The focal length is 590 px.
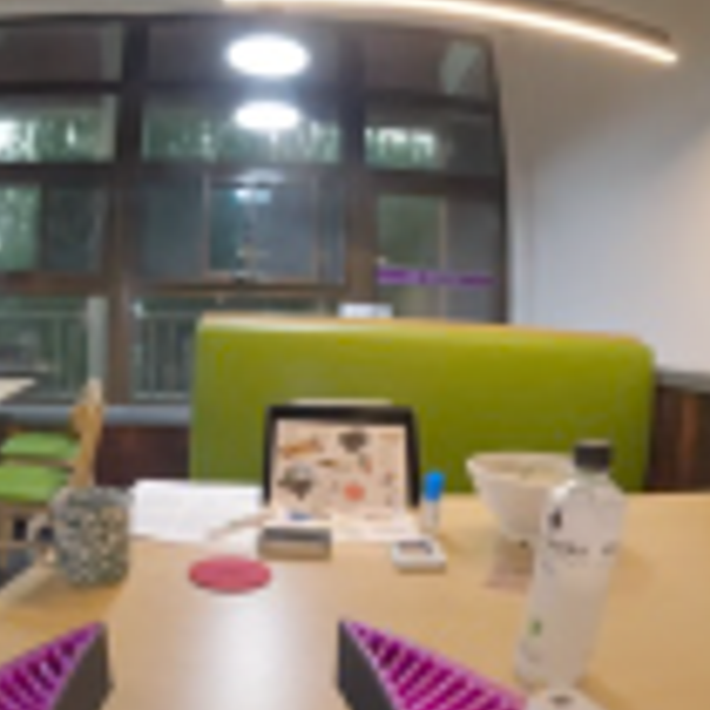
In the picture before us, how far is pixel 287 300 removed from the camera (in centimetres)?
337.3

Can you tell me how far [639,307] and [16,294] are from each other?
3208 mm

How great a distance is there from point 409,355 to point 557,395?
416 millimetres

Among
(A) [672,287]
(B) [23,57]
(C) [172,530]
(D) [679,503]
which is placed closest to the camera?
(C) [172,530]

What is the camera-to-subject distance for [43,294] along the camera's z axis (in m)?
3.067

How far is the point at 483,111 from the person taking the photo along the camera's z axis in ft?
11.460

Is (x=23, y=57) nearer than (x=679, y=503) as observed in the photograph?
No

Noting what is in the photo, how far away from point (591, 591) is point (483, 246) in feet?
10.729

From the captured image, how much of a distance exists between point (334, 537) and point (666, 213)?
183.9cm

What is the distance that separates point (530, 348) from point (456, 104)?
8.229ft

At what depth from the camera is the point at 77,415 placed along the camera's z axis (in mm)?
1918

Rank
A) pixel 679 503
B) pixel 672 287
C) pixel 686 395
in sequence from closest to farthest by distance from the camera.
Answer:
1. pixel 679 503
2. pixel 686 395
3. pixel 672 287

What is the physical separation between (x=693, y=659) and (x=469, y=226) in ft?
10.733

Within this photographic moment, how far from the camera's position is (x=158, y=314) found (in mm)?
3254

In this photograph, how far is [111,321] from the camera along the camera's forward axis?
3.170 metres

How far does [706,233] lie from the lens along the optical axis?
1670 millimetres

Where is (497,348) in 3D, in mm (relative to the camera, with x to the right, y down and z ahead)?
(371, -22, 1504)

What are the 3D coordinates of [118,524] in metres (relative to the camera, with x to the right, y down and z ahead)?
(-0.234, 0.170, 0.541)

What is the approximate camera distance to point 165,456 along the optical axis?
3084mm

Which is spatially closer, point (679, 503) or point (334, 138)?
point (679, 503)

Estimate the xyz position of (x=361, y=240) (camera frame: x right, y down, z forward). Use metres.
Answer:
(0.054, -0.665, 3.394)

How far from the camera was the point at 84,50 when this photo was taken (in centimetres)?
303.0
